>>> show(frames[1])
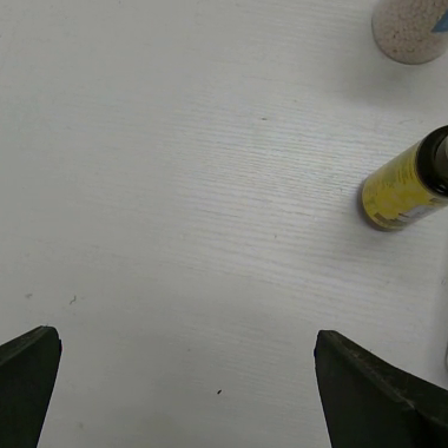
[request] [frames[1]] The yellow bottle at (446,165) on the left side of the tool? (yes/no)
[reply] no
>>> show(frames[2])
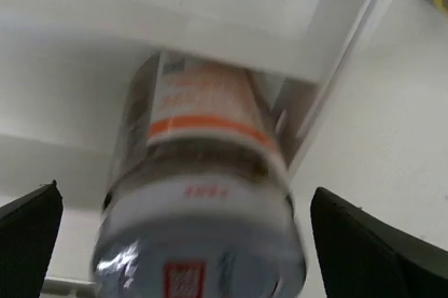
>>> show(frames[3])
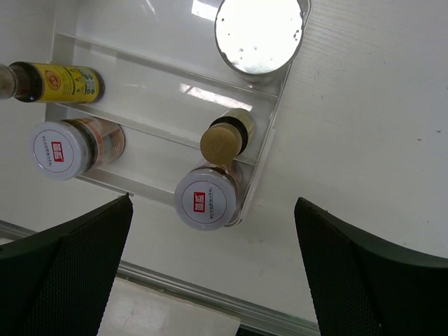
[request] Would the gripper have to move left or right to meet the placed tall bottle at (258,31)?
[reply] right
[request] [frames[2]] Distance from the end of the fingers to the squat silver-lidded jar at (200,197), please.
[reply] 46 mm
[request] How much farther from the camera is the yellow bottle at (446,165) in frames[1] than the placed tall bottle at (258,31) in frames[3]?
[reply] 33 mm
